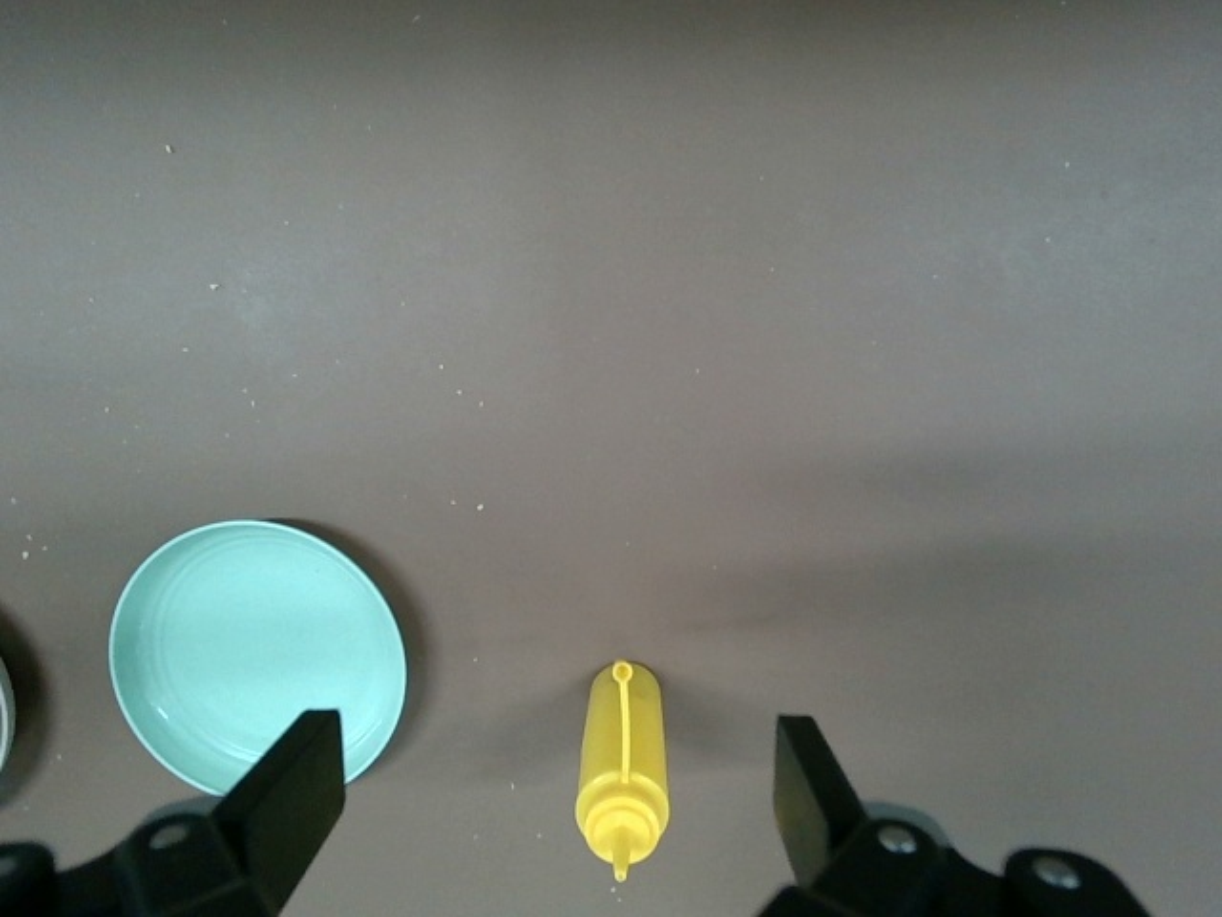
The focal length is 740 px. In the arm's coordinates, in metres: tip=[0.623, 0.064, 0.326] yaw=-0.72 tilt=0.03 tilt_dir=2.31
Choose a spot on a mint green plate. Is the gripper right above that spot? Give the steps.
Mint green plate: at (249, 625)
Where the gripper would land: (611, 496)
Error right in the picture: about -0.249 m
Error up in the picture: about -0.087 m
Picture right, in the arm's axes = (cos(yaw), sin(yaw)) = (cos(-0.72), sin(-0.72)) = (0.752, -0.659)
Picture up, in the arm's axes = (-sin(yaw), cos(yaw)) = (0.659, 0.752)
Move = error right * picture right + error up * picture up = -0.249 * (0.752, -0.659) + (-0.087) * (0.659, 0.752) = (-0.245, 0.099) m
Goal = tip + move = (0.623, 0.064) + (-0.245, 0.099) = (0.378, 0.163) m
Length of the move = sqrt((-0.245)^2 + 0.099^2) = 0.264 m
Lined up (within 0.02 m)? 0.264 >= 0.02, so no
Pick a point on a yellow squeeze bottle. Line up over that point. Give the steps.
Yellow squeeze bottle: at (621, 788)
Where the gripper would land: (611, 496)
Error right in the picture: about 0.006 m
Error up in the picture: about -0.132 m
Picture right, in the arm's axes = (cos(yaw), sin(yaw)) = (cos(-0.72), sin(-0.72)) = (0.752, -0.659)
Picture up, in the arm's axes = (-sin(yaw), cos(yaw)) = (0.659, 0.752)
Move = error right * picture right + error up * picture up = 0.006 * (0.752, -0.659) + (-0.132) * (0.659, 0.752) = (-0.082, -0.103) m
Goal = tip + move = (0.623, 0.064) + (-0.082, -0.103) = (0.541, -0.039) m
Length of the move = sqrt((-0.082)^2 + (-0.103)^2) = 0.132 m
Lined up before moving (within 0.02 m)? 0.132 >= 0.02, so no
